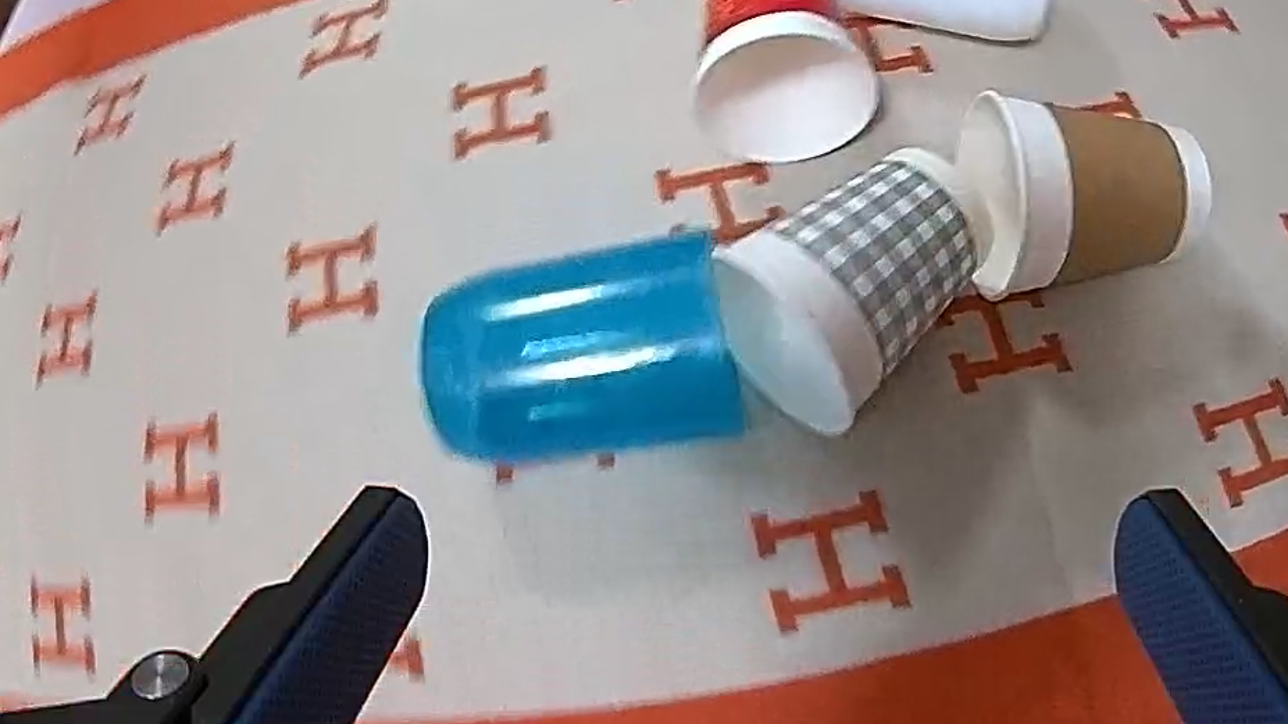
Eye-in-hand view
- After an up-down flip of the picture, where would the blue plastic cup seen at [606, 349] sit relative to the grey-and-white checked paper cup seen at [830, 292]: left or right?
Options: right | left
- left
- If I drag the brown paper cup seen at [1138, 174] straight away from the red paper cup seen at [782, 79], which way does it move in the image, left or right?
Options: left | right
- right
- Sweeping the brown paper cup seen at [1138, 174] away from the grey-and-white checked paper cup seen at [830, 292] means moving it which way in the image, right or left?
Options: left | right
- right
